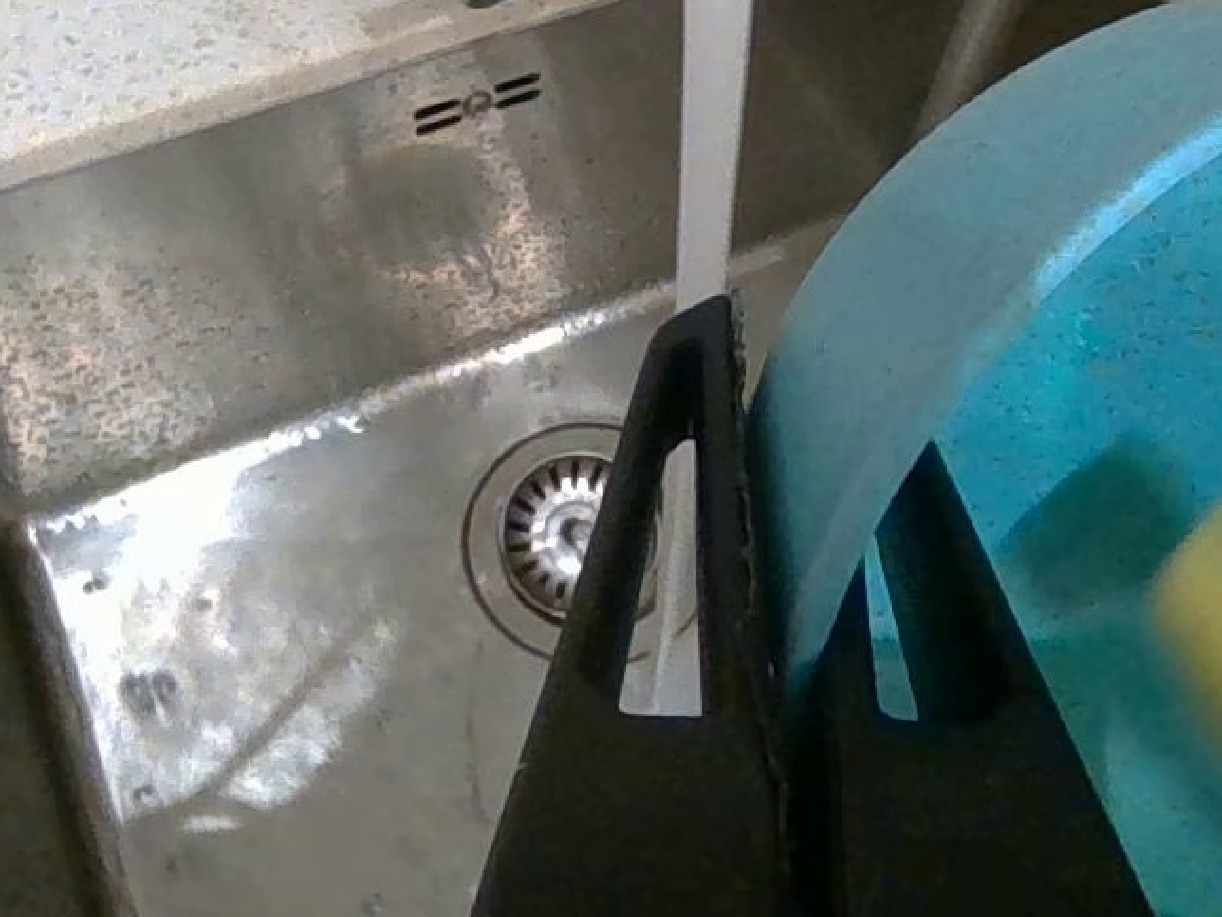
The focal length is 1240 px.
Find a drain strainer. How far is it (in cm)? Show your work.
Location: (541, 490)
Edge pixels: (499, 627), (559, 427)
Size in pixels = √((559 − 499)² + (627 − 427)²) = 209 px
Real size ≈ 9.7 cm
Distance = focal length × real size / size in pixels = 1240 × 9.7 / 209 = 57.6 cm
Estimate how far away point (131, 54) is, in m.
0.441
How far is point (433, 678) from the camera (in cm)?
53.2
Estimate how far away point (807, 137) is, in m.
0.553
